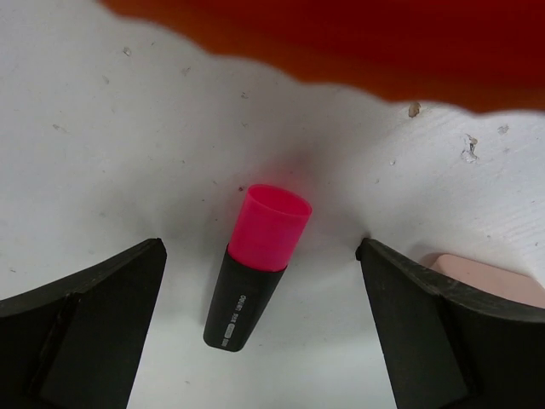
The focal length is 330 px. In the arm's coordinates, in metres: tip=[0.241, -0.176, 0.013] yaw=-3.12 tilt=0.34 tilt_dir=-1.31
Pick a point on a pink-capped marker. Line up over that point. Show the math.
Pink-capped marker: pixel (273, 217)
Spot straight below the gripper: (261, 245)
Gap right in the image ≈ 0.007 m
Gap up in the image ≈ 0.025 m
Image right, in the arm's axes = (cos(yaw), sin(yaw)) = (cos(-3.12), sin(-3.12)) = (-1.000, -0.022)
Image up, in the arm's axes = (-sin(yaw), cos(yaw)) = (0.022, -1.000)
Move = gap right × image right + gap up × image up = 0.007 × (-1.000, -0.022) + 0.025 × (0.022, -1.000) = (-0.006, -0.025) m
Goal = tip + move = (0.241, -0.176) + (-0.006, -0.025) = (0.235, -0.201) m
Distance to move = √((-0.006)² + (-0.025)²) = 0.026 m
Lined up before the move (within 0.02 m)? 0.026 ≥ 0.02, so no
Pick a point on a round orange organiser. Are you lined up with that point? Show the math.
Round orange organiser: pixel (472, 54)
Spot straight below the gripper: (261, 245)
Gap right in the image ≈ 0.068 m
Gap up in the image ≈ 0.079 m
Image right, in the arm's axes = (cos(yaw), sin(yaw)) = (cos(-3.12), sin(-3.12)) = (-1.000, -0.022)
Image up, in the arm's axes = (-sin(yaw), cos(yaw)) = (0.022, -1.000)
Move = gap right × image right + gap up × image up = 0.068 × (-1.000, -0.022) + 0.079 × (0.022, -1.000) = (-0.066, -0.080) m
Goal = tip + move = (0.241, -0.176) + (-0.066, -0.080) = (0.175, -0.256) m
Distance to move = √((-0.066)² + (-0.080)²) = 0.104 m
Lined up (within 0.02 m)? 0.104 ≥ 0.02, so no
